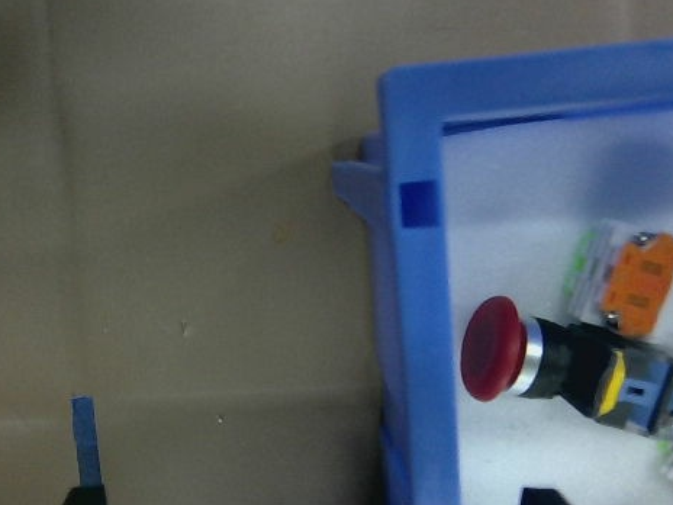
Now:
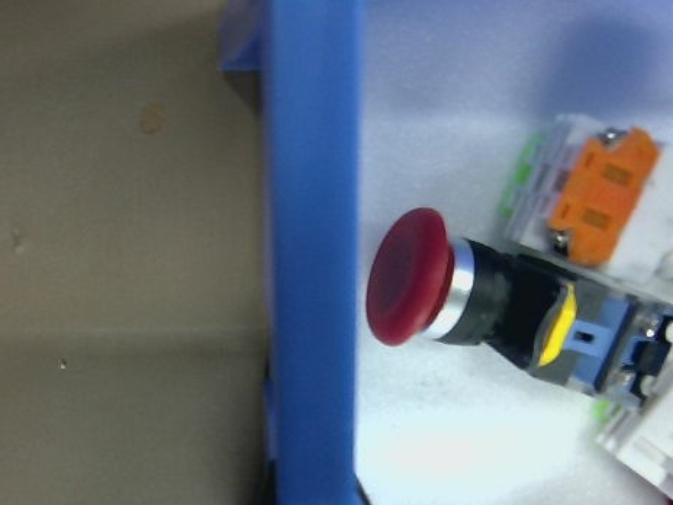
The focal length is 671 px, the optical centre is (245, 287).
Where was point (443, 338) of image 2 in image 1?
[523, 394]
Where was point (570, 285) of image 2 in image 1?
[619, 352]
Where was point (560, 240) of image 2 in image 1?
[611, 317]
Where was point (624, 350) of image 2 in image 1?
[670, 400]
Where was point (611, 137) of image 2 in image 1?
[644, 239]
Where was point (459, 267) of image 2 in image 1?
[530, 342]
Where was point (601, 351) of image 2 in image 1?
[650, 402]
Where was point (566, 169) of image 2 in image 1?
[611, 264]
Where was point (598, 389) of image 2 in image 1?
[651, 431]
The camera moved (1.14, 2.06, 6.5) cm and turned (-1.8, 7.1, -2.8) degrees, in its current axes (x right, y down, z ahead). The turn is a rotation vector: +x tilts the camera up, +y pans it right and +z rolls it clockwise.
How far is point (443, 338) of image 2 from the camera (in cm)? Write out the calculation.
In image 1: (523, 394)
Lens distortion: small
With the camera's turn undone = (523, 394) rotated by (1.8, -7.1, 2.8) degrees = (424, 379)
Parallax in y = 379 - 338 = 41 px
Pixels from centre = 379 - 287 = 92 px
Depth = (focal length × move down - pixels from centre × move ahead) / parallax = (671 × 2.06 - 92 × 6.5) / 41 = (1382.26 - 598) / 41 = 784.26 / 41 = 19.1 cm
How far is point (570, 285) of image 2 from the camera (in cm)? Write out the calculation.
In image 1: (619, 352)
Lens distortion: small
With the camera's turn undone = (619, 352) rotated by (1.8, -7.1, 2.8) degrees = (513, 343)
Parallax in y = 343 - 285 = 58 px
Pixels from centre = 343 - 287 = 56 px
Depth = (focal length × move down - pixels from centre × move ahead) / parallax = (671 × 2.06 - 56 × 6.5) / 58 = (1382.26 - 364) / 58 = 1018.26 / 58 = 17.6 cm
